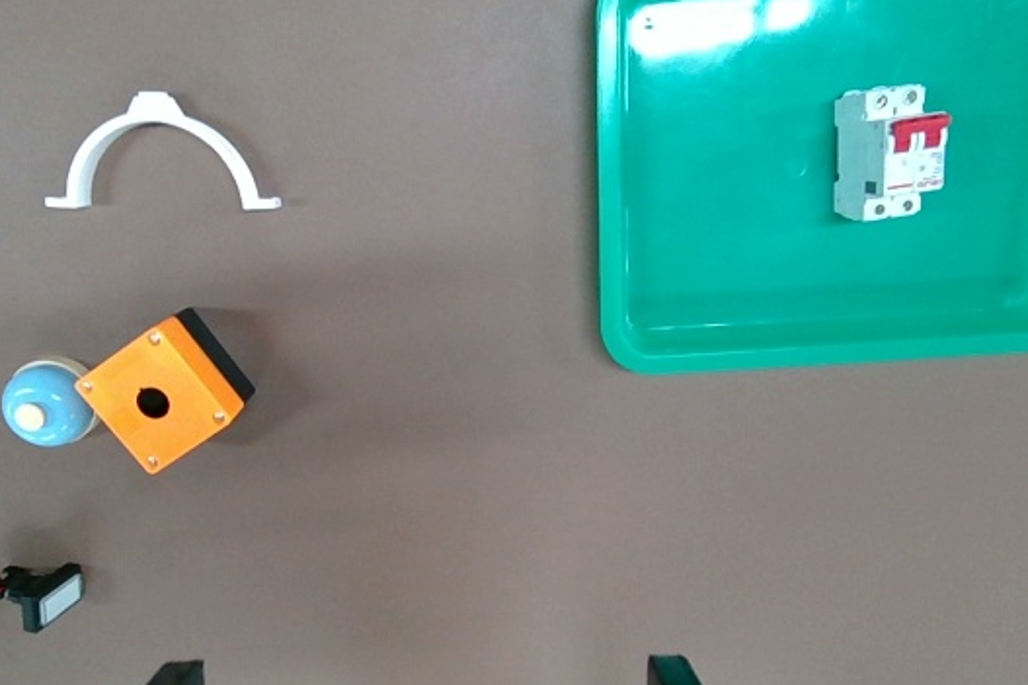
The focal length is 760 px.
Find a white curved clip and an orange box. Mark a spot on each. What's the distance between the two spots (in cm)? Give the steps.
White curved clip: pixel (149, 106), depth ≈ 47.8 cm
Orange box: pixel (170, 389), depth ≈ 48.7 cm
Offset across the image ≈ 18.1 cm
Depth offset = 48.7 − 47.8 = 0.9 cm
Total distance = √(offset across the image² + depth offset²) = √(18.1² + 0.9²) = 18.1 cm
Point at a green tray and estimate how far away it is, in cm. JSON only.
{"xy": [730, 41], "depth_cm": 47.8}
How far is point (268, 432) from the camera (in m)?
0.56
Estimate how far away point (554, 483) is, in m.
0.58
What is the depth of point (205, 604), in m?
0.61
